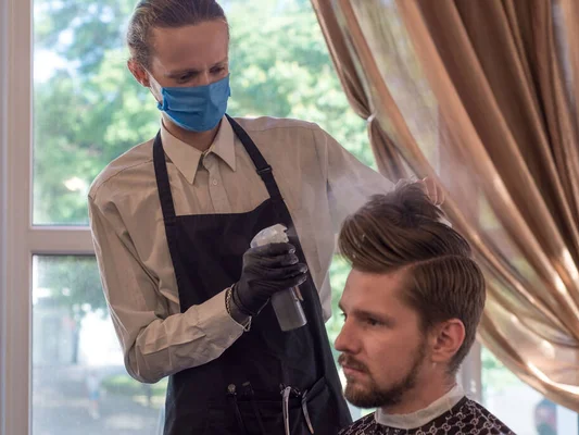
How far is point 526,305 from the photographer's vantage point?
262 cm

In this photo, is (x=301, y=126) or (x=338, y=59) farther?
(x=338, y=59)

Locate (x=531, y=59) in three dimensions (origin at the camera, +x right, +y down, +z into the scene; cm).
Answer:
(79, -52, 266)

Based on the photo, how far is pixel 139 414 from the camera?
281 cm

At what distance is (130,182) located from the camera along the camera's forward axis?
1970 millimetres

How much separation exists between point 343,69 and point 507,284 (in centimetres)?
87

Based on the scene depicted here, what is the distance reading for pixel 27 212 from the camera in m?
2.76

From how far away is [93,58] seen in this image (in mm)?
2816

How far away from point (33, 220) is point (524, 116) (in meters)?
1.68

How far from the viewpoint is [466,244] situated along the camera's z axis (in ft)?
5.42

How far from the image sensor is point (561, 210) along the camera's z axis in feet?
8.58

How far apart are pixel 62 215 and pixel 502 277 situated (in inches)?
58.6

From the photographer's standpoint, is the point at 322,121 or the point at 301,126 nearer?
the point at 301,126

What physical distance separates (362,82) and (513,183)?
0.58 meters

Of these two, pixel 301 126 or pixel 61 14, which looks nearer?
pixel 301 126

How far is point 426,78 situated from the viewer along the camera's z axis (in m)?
2.59

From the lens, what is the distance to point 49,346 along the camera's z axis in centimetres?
279

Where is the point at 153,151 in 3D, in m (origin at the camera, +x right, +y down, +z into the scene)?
(-0.33, -0.16, 2.00)

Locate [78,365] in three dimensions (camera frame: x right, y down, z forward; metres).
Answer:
(-0.72, 0.51, 2.80)

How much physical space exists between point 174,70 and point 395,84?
3.20ft

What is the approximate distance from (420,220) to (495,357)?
1193 millimetres
